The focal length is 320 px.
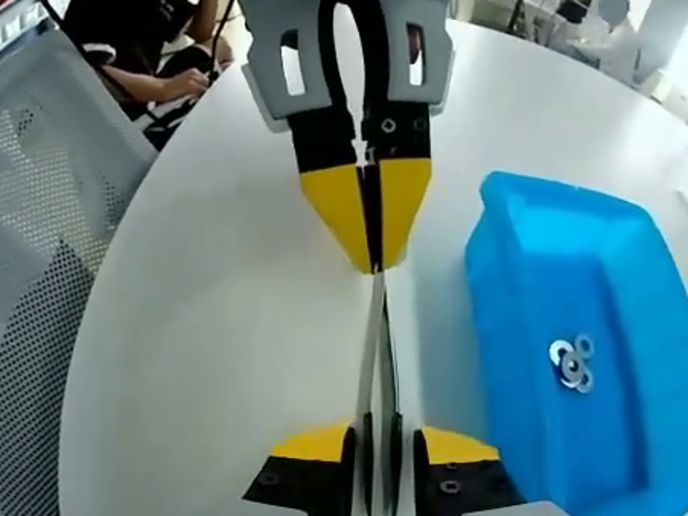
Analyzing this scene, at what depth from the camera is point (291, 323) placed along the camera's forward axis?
14.5cm

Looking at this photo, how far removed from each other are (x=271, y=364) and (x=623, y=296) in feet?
0.67

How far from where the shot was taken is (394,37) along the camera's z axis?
3.82 inches

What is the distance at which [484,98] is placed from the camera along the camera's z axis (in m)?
0.28

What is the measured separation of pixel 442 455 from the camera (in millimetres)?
77

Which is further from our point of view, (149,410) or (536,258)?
(536,258)

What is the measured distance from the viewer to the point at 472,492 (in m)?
0.06

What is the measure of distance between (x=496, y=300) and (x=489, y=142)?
167 millimetres

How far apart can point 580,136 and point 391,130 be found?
293 millimetres

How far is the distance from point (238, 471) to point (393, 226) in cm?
11.9

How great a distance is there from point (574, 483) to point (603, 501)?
0.085ft

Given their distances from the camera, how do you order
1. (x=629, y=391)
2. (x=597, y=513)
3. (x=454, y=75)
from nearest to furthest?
(x=597, y=513) < (x=629, y=391) < (x=454, y=75)

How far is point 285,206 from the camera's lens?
0.610 feet

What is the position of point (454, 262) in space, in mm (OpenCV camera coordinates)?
(59, 2, 165)

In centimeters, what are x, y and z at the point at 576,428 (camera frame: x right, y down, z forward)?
(11.0, 8.2, 10.9)

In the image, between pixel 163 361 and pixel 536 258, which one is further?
pixel 536 258

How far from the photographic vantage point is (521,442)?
0.289 feet

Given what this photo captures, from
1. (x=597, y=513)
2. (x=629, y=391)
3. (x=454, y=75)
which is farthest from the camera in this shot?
(x=454, y=75)

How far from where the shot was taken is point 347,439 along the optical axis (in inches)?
3.70

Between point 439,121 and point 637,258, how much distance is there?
7.30 inches

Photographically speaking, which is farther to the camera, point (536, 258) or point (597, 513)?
point (536, 258)

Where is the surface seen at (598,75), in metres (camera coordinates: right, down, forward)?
(0.532, -0.424, 0.454)

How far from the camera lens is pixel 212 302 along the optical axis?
15.1 centimetres
